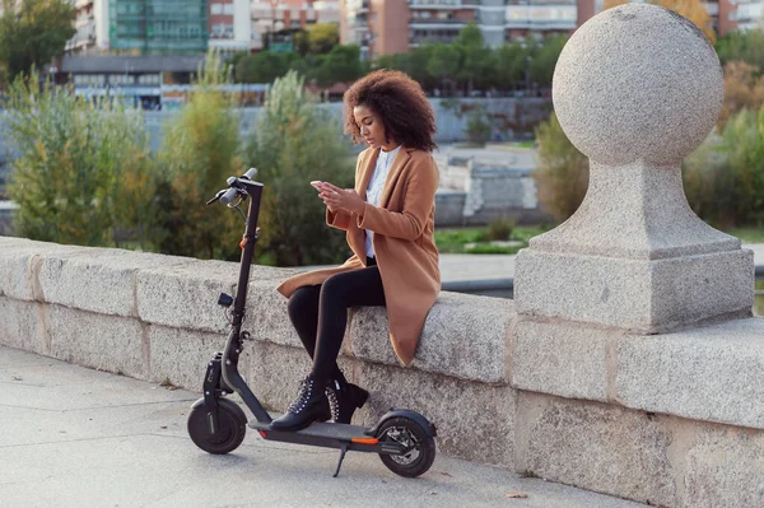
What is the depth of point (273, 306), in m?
5.355
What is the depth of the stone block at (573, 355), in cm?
432.4
